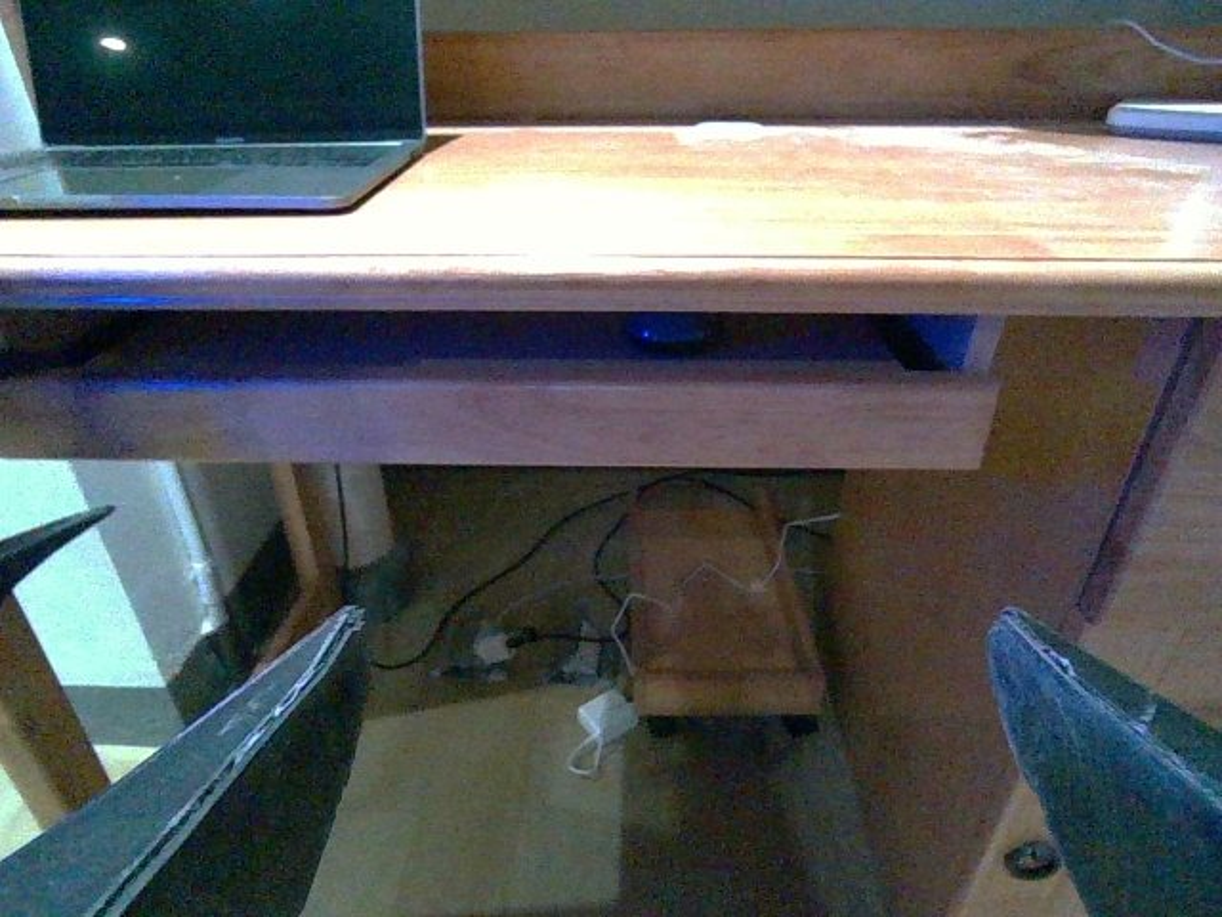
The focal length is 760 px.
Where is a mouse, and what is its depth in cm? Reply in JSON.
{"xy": [673, 331], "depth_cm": 39.3}
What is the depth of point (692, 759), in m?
0.978
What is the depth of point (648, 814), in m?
0.920
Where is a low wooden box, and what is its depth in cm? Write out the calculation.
Location: (716, 612)
Edge pixels: (625, 600), (804, 598)
Size in pixels = √((804 - 625)² + (600 - 598)²) = 179 px
Physical size ≈ 24.3 cm
Distance from the camera = focal length × physical size / size in pixels = 760 × 24.3 / 179 = 103.2 cm
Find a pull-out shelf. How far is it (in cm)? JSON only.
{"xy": [537, 409], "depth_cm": 38.2}
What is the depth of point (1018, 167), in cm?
55.2
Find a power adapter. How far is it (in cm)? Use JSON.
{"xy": [602, 717], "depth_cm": 101.7}
